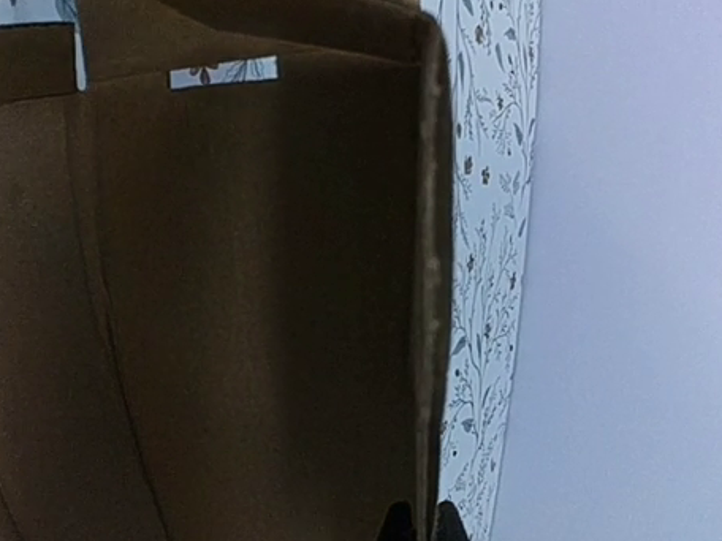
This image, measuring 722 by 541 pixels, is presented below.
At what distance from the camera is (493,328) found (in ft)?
1.664

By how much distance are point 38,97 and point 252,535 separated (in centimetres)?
15.1

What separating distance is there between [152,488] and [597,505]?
0.548 metres

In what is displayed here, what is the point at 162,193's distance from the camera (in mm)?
150

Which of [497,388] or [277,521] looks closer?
[277,521]

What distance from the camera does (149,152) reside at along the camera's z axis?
14.8 cm

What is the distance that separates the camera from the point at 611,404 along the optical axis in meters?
0.534

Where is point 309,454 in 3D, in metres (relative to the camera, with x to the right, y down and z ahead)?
(-0.015, 0.051, 0.144)

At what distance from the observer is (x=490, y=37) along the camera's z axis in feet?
1.348

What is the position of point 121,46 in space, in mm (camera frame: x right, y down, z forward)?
(-71, -64, 138)

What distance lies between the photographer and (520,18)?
465mm

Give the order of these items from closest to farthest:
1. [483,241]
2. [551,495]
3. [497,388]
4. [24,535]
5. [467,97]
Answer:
[24,535]
[467,97]
[483,241]
[497,388]
[551,495]

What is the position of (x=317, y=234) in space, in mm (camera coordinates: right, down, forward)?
(-10, -8, 127)

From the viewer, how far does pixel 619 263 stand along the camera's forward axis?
0.516 m

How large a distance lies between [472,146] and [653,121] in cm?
22.9

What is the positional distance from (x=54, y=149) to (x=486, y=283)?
0.393 m

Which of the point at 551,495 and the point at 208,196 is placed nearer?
the point at 208,196

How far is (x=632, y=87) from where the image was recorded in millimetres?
486

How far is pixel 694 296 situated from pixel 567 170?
190mm

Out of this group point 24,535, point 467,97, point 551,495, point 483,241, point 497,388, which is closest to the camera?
point 24,535

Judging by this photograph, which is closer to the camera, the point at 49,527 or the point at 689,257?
the point at 49,527

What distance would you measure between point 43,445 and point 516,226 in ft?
1.546

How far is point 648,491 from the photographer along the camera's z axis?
1.697 ft
